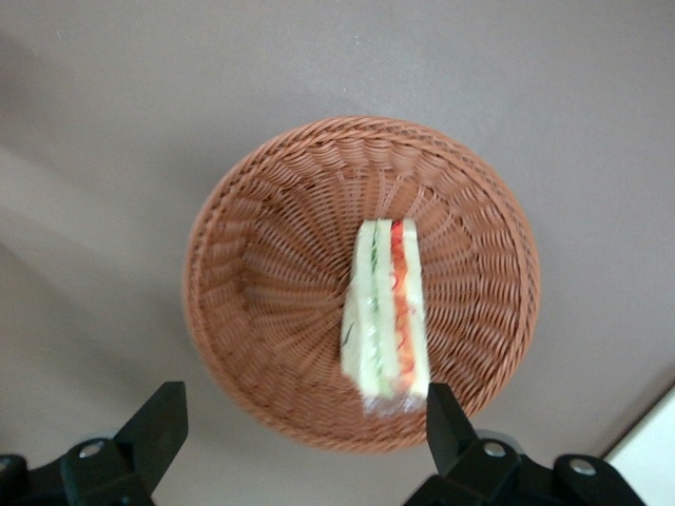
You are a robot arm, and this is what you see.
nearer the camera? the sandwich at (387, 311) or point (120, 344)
The sandwich at (387, 311) is nearer.
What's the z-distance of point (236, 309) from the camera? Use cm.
Somewhere near 38.1 cm.
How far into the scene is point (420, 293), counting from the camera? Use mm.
It's 310 mm away.
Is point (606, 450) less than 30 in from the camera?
yes
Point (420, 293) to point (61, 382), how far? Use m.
About 0.397 m apart.
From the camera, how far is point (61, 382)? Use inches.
17.2 in.
